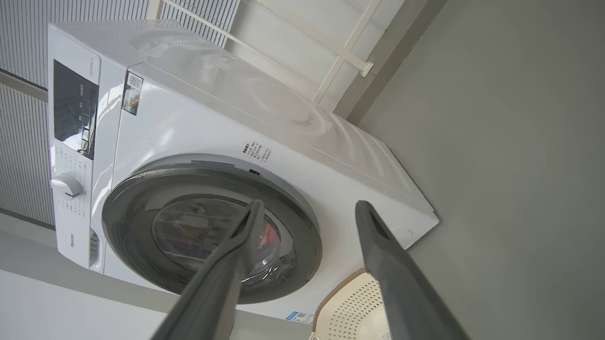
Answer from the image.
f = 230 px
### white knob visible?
Yes

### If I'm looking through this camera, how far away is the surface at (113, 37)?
About 399 millimetres

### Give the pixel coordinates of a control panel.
(75, 109)

